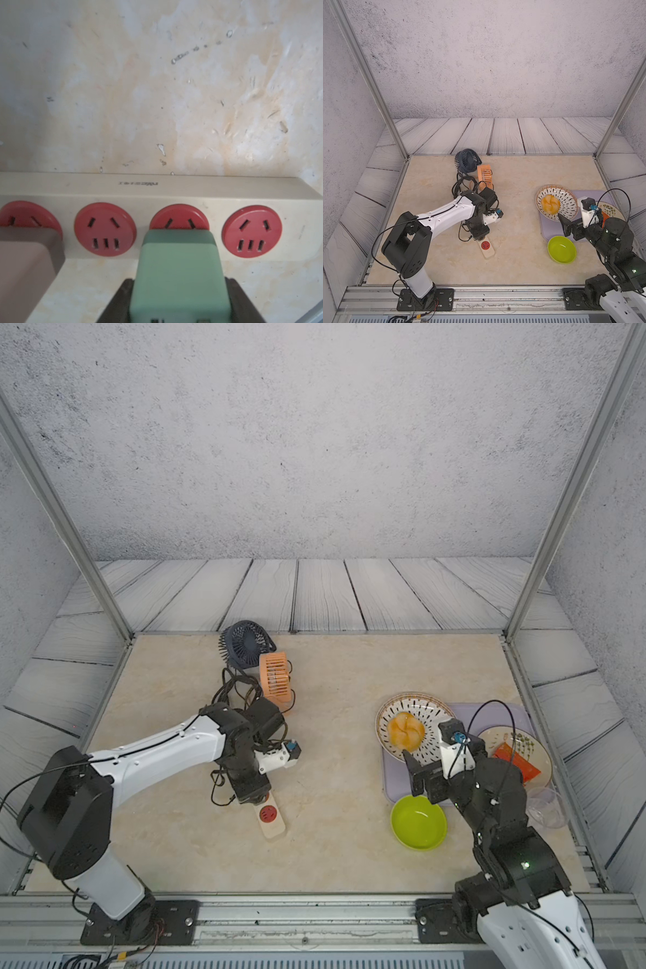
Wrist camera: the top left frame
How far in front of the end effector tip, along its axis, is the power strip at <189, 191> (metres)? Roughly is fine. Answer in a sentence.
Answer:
Counting only the direction the gripper points, the power strip at <189, 191> is ahead of the jaw tips by 0.03 m.
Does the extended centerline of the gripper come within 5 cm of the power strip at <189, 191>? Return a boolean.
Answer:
True
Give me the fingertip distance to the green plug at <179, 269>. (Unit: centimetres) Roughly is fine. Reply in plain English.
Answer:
Straight-line range from the fingertips to the green plug at <179, 269>: 2 cm.
